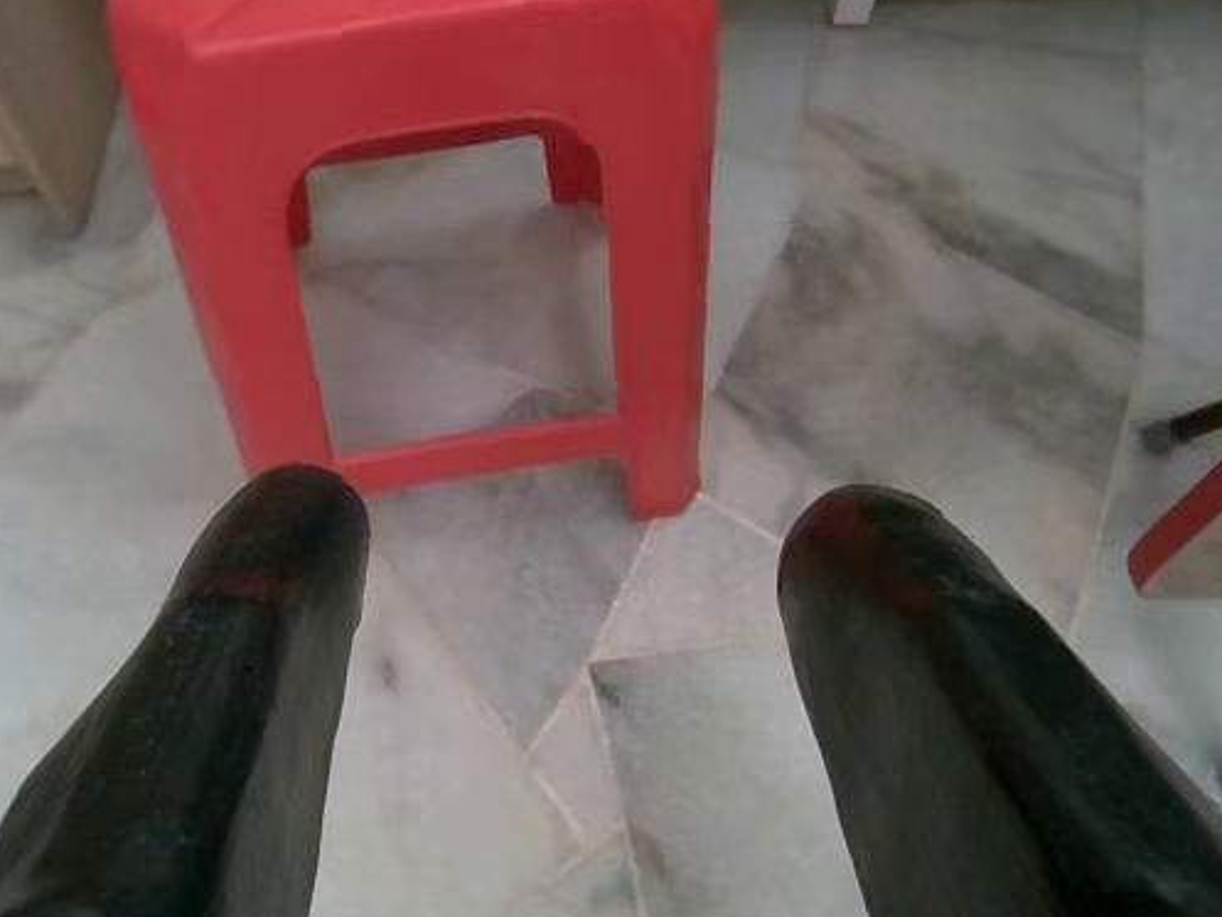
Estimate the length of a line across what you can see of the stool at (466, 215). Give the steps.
True size ≈ 27.5 cm
Endpoints: (165, 215), (709, 215)
Size in the image = 709 - 165 = 544 px
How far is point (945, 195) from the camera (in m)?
0.932
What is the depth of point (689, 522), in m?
0.799
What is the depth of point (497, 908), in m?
0.671
